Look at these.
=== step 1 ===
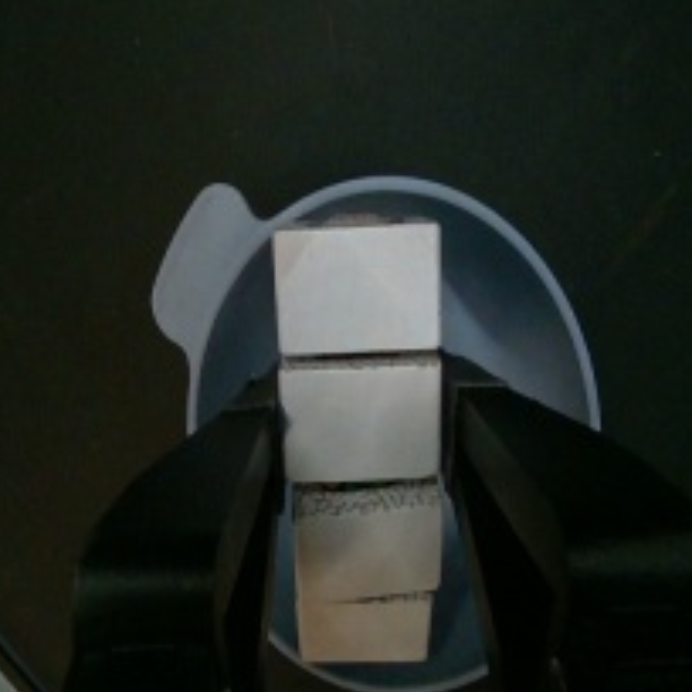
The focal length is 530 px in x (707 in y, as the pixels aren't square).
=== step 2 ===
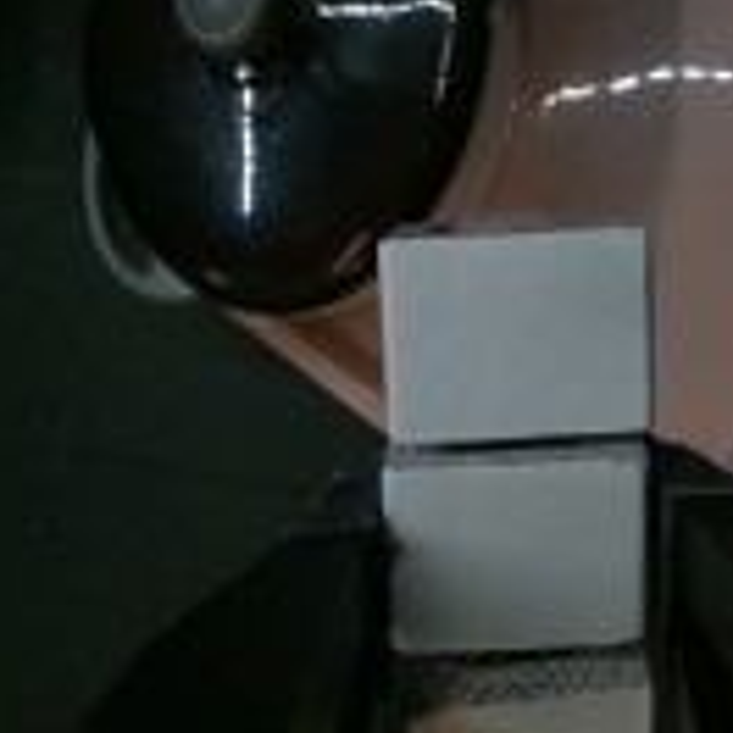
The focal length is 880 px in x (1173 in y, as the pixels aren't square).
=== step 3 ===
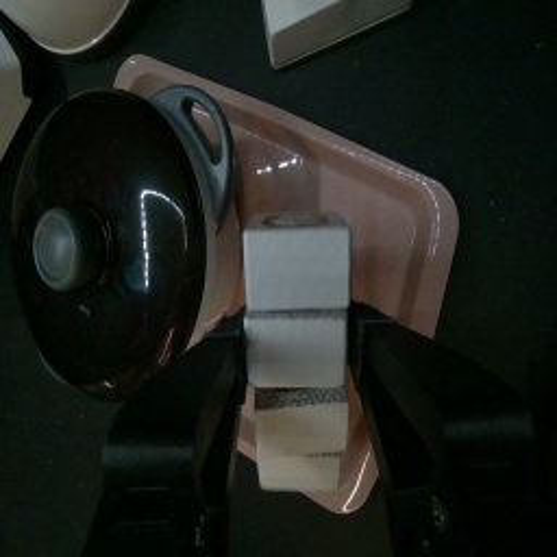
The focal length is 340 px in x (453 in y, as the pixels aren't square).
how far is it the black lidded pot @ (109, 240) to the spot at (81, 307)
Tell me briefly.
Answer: 1.1 inches
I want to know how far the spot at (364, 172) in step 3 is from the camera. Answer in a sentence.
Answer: I'd estimate 6.6 inches.
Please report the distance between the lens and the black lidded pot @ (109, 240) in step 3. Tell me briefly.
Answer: Somewhere near 5.0 inches.
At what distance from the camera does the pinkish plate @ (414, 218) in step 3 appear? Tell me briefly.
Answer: 6.6 inches from the camera.
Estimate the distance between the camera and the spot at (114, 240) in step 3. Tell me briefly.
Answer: About 5.0 inches.
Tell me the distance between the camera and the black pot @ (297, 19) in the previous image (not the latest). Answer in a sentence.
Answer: That's 7.3 inches.
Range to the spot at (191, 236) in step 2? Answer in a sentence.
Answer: It's roughly 8.0 inches from the lens.
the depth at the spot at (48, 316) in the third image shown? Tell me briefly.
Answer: Depth: 5.7 inches.
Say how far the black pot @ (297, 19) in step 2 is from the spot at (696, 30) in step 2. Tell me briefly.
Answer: Approximately 4.5 inches.
